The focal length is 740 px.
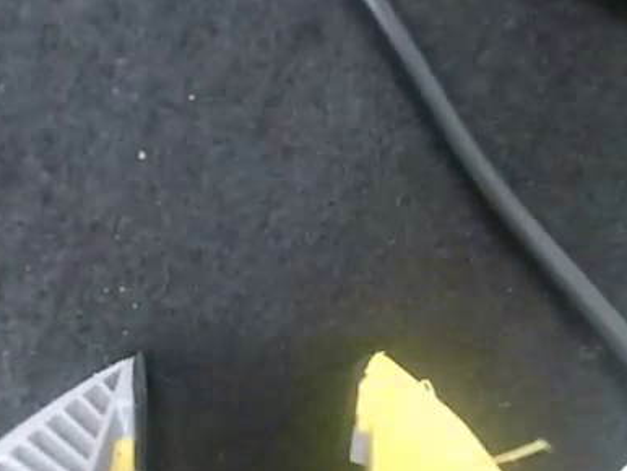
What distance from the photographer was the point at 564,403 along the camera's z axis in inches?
5.21

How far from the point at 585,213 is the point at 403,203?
31 mm

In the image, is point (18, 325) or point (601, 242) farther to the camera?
point (601, 242)

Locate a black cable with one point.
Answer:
(481, 171)

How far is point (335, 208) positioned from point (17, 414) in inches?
2.32

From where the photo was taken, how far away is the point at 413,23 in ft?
0.383

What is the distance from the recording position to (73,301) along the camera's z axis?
10.9 centimetres

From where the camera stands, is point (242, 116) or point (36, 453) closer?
point (36, 453)

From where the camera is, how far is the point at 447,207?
0.400ft

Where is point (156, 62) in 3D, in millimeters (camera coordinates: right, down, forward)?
(-23, -25, 107)

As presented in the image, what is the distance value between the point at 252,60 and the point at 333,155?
0.019m

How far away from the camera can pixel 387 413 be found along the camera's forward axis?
103mm

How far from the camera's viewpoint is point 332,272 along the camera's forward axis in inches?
4.68

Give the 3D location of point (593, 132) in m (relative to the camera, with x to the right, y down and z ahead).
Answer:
(0.044, -0.016, 0.126)

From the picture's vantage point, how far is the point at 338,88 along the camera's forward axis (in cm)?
11.5

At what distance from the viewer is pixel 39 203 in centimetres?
10.5
